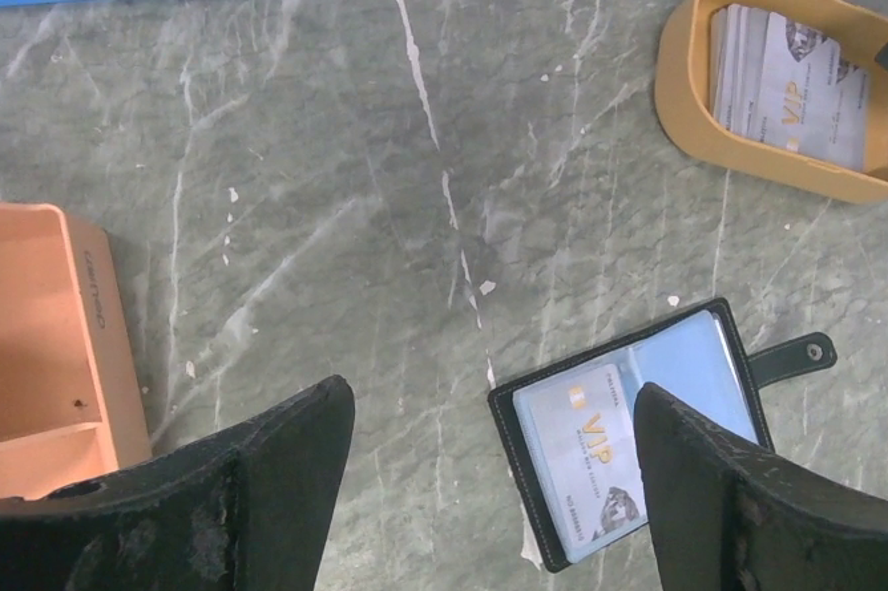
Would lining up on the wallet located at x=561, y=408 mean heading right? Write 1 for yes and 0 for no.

1

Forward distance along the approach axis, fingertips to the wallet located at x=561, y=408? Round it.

approximately 7 cm

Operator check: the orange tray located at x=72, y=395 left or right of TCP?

left

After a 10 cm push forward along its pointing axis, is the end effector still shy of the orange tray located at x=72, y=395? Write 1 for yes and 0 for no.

0

